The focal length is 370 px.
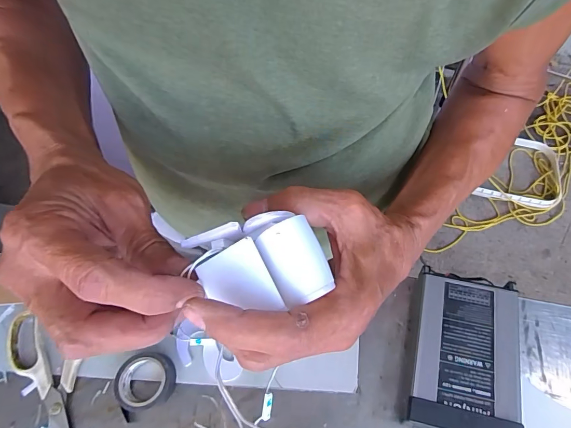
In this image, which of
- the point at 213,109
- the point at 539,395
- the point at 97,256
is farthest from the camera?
the point at 539,395

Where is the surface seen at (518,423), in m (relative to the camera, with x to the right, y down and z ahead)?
(0.228, 0.206, 0.329)

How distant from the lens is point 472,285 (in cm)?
40.7

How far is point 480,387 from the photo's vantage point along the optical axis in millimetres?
348

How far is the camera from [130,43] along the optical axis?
262mm

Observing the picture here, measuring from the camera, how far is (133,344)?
19.2 centimetres

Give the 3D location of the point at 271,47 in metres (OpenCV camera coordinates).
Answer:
(-0.006, -0.098, 0.224)

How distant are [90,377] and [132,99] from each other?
12.76 inches

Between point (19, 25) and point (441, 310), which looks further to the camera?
point (441, 310)

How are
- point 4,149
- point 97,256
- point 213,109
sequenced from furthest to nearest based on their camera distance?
point 4,149 → point 213,109 → point 97,256

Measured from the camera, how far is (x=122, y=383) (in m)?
0.421

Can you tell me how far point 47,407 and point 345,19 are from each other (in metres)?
0.478

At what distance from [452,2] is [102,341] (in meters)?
0.251

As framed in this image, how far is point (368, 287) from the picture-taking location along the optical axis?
19.4cm

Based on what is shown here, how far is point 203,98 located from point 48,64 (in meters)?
0.135

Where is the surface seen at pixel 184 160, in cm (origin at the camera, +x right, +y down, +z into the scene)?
(-7.1, -3.9, 28.4)

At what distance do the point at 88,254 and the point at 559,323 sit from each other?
19.91 inches

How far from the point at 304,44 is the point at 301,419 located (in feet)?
1.207

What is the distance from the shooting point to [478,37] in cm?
21.5

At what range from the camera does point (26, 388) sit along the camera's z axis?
446 mm

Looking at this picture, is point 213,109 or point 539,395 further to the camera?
point 539,395

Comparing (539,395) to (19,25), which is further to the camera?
(539,395)

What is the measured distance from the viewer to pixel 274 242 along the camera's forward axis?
18.3 centimetres
